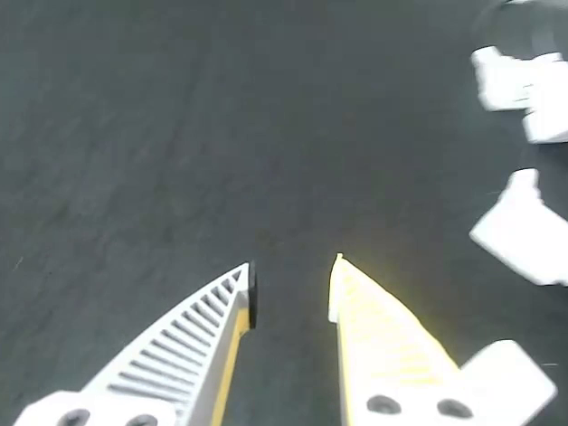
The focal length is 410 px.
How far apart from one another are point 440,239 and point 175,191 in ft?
0.54

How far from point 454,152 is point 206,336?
9.70 inches

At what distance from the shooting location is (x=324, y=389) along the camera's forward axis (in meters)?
0.20

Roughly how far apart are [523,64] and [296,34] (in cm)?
19.0

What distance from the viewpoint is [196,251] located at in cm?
23.6

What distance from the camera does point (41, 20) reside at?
33.8cm

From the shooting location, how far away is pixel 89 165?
0.26 m

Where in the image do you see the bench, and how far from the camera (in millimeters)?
(130,105), 293 millimeters

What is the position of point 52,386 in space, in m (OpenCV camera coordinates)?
(-0.110, 0.083, 0.195)

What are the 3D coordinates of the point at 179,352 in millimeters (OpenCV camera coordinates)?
(-23, 30, 90)

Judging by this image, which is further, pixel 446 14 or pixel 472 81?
pixel 446 14

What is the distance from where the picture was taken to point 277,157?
27.6cm

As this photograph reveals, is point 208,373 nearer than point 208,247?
Yes

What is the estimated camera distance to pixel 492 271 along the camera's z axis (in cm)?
24.2

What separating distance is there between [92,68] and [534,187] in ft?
1.07

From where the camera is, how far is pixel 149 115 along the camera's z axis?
0.29m

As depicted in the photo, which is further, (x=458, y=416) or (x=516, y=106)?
(x=516, y=106)

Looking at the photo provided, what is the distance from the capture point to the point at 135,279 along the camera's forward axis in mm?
225
